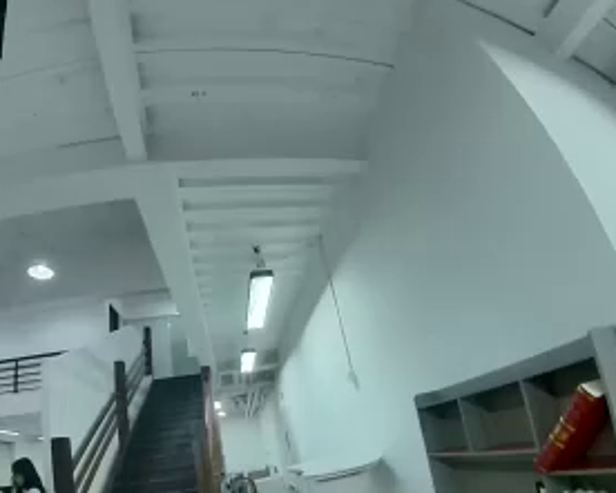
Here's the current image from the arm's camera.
<question>depth of the spot at pixel column 556, row 88
Give it in metres.</question>
<answer>1.09 m</answer>
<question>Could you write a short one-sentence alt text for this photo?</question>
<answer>A high-ceilinged white interior with a dark staircase on the left and a cubby shelf holding a red item on the right.</answer>
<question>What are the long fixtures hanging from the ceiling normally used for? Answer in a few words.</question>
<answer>Lighting the room</answer>
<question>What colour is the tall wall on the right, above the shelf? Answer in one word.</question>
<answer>White</answer>
